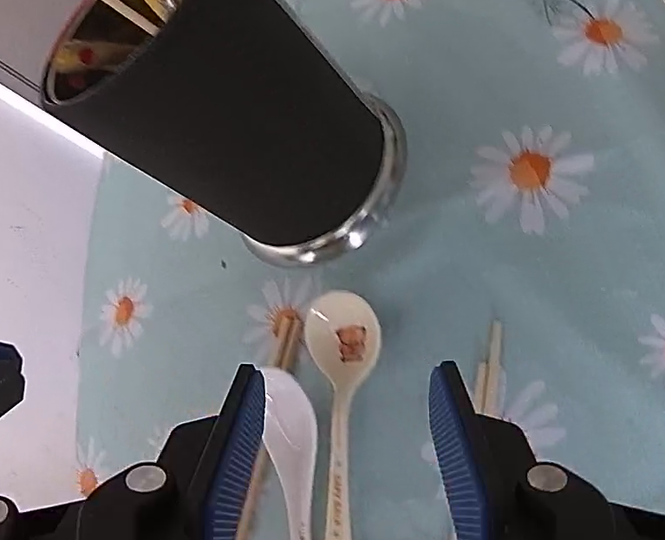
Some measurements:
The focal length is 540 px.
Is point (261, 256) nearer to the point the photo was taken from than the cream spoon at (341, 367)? No.
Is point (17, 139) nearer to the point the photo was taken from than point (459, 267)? No.
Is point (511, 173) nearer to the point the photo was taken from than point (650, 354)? No.
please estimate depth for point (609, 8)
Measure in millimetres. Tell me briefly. About 251 millimetres.
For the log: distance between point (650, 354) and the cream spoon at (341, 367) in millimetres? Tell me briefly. Roughly 149 millimetres in a straight line.
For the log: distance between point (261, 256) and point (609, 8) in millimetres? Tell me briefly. Looks like 257 millimetres.
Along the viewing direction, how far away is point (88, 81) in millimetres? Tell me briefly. Point (88, 81) sits about 223 millimetres away.
